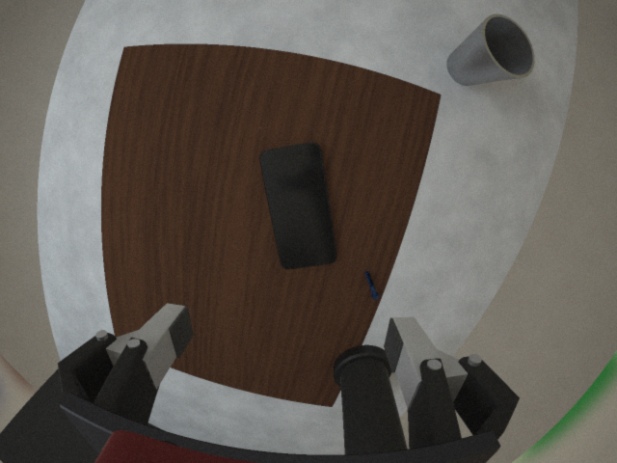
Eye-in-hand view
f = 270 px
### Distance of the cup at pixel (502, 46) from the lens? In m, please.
approx. 0.187 m

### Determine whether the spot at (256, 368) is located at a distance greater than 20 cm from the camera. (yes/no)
yes

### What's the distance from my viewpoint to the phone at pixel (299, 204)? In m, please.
approx. 0.301 m

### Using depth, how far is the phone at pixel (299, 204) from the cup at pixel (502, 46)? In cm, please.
approx. 29.8 cm

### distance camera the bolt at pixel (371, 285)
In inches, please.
approx. 12.9 in

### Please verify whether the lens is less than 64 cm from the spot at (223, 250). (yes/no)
yes

